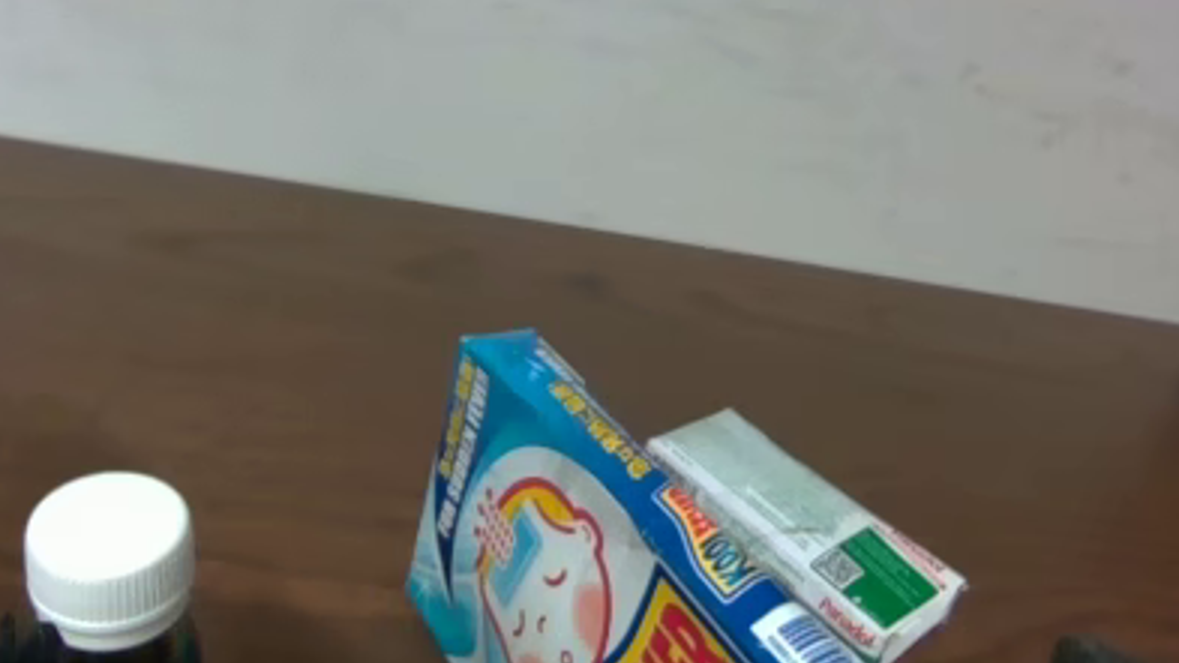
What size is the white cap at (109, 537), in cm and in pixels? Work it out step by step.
True size ≈ 3.4 cm
Edges: (109, 472), (109, 649)
Apparent size = 649 - 472 = 177 px
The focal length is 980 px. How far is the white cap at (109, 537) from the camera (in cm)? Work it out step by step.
Distance = focal length * true size / apparent size = 980 * 3.4 / 177 = 18.8 cm
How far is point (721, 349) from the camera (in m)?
0.522
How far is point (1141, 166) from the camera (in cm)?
62.1
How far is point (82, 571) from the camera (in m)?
0.171
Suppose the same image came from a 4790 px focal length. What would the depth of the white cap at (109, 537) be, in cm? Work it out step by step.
Distance = focal length * true size / apparent size = 4790 * 3.4 / 177 = 92.0 cm
